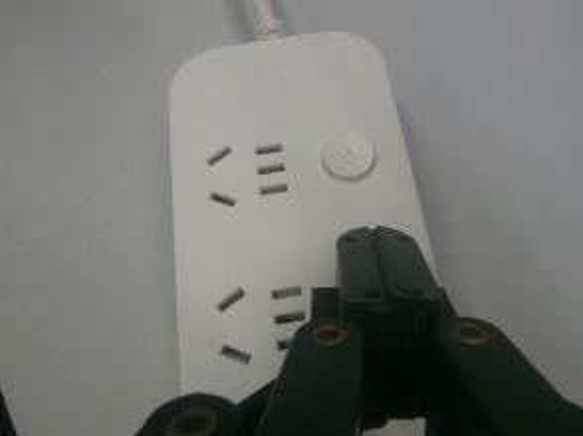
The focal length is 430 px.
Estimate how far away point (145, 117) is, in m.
0.165
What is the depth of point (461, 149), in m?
0.157
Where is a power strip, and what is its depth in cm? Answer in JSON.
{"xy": [292, 173], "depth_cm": 12.1}
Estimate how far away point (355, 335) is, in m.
0.069
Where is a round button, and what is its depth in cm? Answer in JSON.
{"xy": [349, 151], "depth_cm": 12.1}
